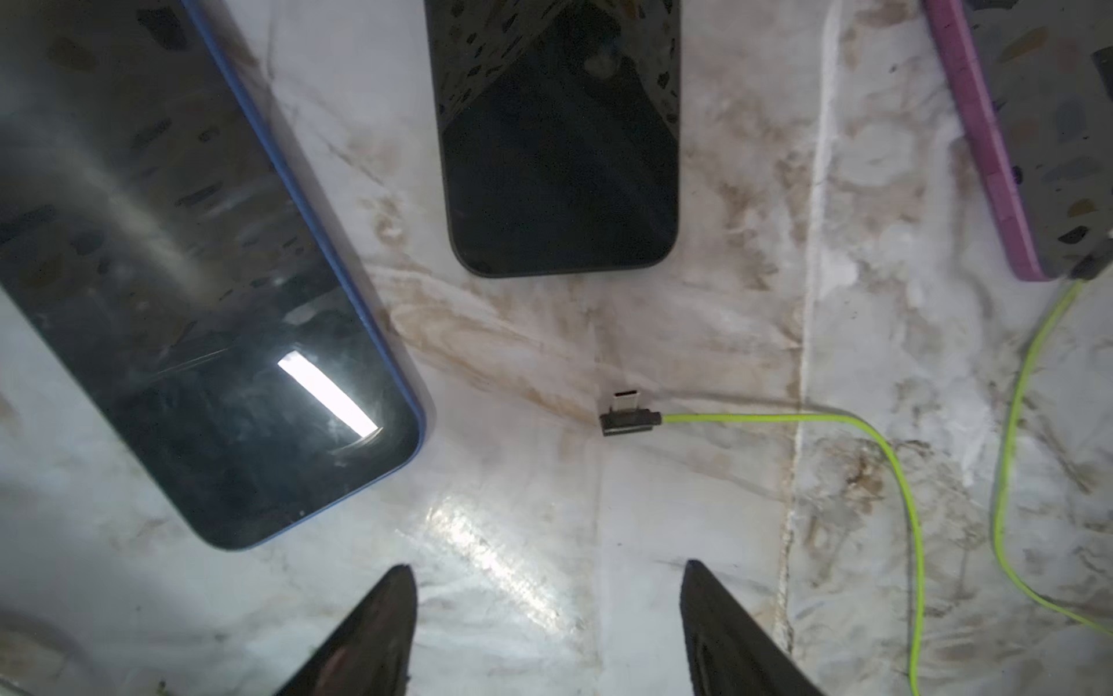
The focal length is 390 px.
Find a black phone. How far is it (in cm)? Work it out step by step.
Location: (554, 76)
Opposite edges: (440, 138), (677, 138)
Size in the image = 677 - 440 = 237 px
Physical size ~ 7.0 cm
Distance = focal length * physical size / size in the image = 390 * 7.0 / 237 = 11.5 cm
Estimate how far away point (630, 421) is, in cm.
13.1
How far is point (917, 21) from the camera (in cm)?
13.3
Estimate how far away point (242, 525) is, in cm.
11.4
